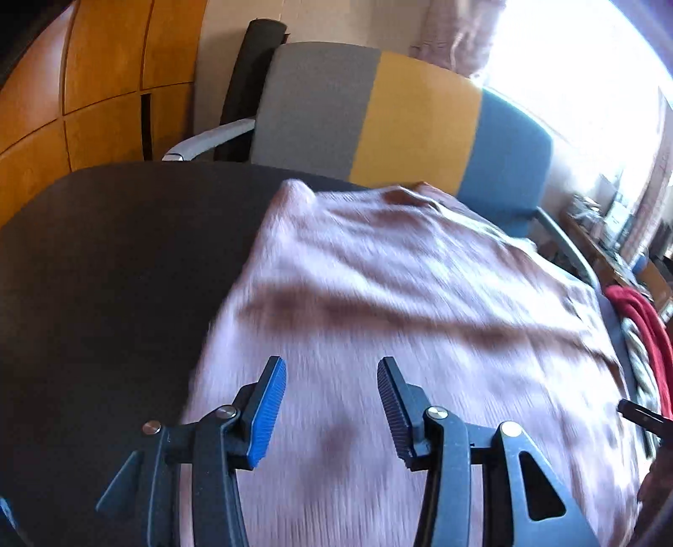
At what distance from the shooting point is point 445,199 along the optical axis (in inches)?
30.40

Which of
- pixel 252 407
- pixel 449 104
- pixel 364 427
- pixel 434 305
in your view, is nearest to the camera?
pixel 252 407

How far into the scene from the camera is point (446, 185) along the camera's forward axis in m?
0.844

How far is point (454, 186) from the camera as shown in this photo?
0.845m

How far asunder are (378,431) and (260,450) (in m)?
0.070

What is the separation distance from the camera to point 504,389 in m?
0.146

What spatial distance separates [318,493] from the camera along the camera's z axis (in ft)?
0.312

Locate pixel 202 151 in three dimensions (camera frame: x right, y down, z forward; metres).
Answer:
(-0.340, -0.371, 0.545)

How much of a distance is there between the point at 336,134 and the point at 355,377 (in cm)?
83.2

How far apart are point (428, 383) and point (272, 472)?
10.3cm

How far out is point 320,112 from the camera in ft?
2.272

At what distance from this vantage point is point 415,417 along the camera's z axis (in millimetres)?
73

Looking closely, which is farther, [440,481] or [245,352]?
[245,352]

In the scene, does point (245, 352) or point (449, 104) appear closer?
point (245, 352)

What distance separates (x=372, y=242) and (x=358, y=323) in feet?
0.273

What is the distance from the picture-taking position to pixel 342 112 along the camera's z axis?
693 millimetres

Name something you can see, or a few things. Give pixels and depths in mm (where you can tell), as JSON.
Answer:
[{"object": "dark table", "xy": [105, 261]}, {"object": "pink garment", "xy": [400, 303], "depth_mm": 173}]

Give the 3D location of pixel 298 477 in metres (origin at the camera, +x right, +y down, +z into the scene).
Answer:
(-0.016, 0.088, 0.100)
